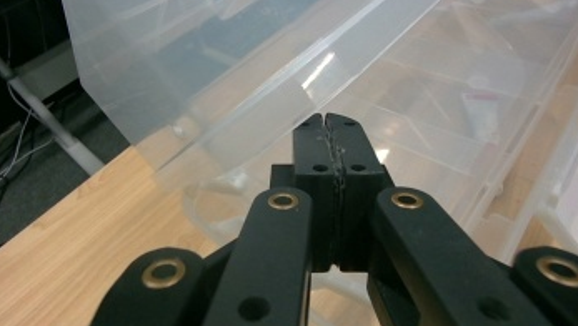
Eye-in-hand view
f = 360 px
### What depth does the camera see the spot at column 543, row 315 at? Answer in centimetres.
5.4 centimetres

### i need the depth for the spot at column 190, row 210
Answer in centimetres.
34.9 centimetres

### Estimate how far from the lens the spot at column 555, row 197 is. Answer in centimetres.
19.2 centimetres

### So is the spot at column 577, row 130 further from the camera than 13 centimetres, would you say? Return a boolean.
true

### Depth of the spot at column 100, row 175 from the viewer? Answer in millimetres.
427 millimetres

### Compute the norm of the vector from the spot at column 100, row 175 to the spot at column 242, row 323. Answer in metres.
0.434 metres

